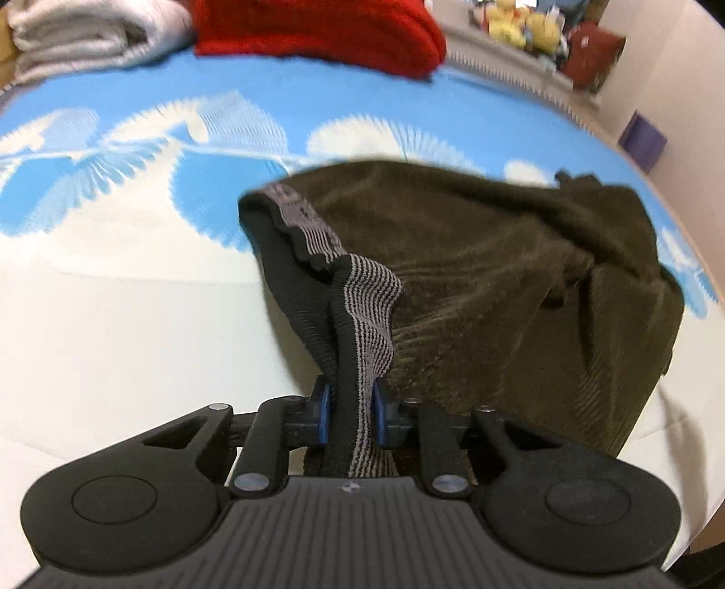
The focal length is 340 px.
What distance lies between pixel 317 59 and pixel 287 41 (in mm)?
85

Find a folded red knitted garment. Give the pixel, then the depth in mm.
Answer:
(316, 32), 549 mm

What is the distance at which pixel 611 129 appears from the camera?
1050 millimetres

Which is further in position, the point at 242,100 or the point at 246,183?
the point at 242,100

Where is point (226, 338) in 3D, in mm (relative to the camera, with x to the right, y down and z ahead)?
(-89, 26, 222)

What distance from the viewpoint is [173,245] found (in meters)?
0.254

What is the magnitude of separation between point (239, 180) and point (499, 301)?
275mm

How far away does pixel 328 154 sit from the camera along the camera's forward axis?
0.383 metres

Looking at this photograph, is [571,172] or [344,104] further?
[571,172]

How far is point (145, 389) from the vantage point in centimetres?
18.5

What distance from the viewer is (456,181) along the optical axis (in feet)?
1.234

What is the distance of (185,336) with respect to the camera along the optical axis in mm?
214

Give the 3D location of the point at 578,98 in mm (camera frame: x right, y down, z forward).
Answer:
(1026, -920, 1073)

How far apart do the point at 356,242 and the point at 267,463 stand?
23.3 centimetres

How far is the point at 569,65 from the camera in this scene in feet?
3.301

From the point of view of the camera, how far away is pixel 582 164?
0.657 m

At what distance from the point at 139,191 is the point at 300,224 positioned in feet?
0.629

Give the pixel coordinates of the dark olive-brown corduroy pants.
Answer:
(498, 281)

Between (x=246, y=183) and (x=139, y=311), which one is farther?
(x=246, y=183)
